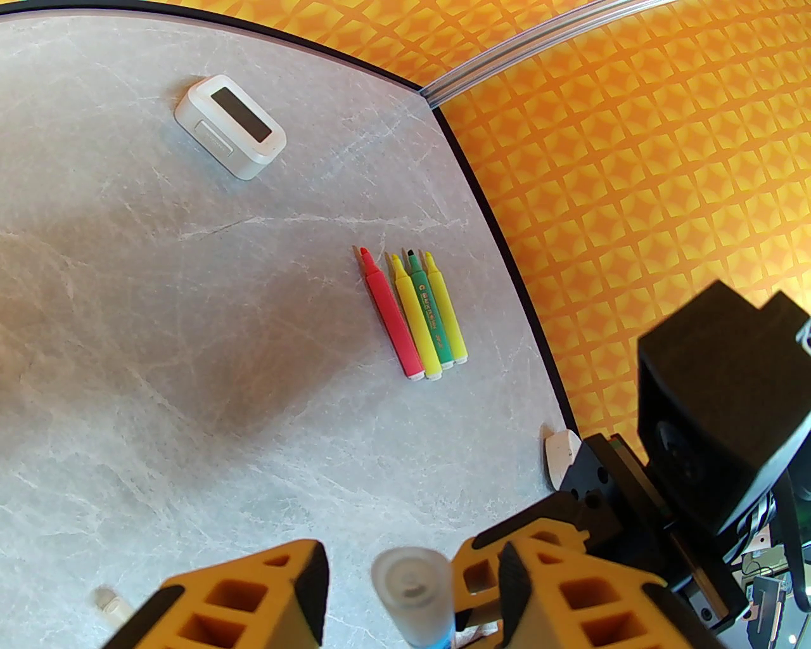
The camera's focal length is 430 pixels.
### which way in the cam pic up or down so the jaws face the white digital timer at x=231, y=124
Up.

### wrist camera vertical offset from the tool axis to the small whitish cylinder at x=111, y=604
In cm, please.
8.8cm down.

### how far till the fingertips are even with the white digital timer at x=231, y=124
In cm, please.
23.8cm.

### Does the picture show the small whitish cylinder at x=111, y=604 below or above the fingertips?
Below.

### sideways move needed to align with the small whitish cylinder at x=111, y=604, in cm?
13.4cm left.

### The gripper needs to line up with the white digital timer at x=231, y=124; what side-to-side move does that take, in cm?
10.7cm left.

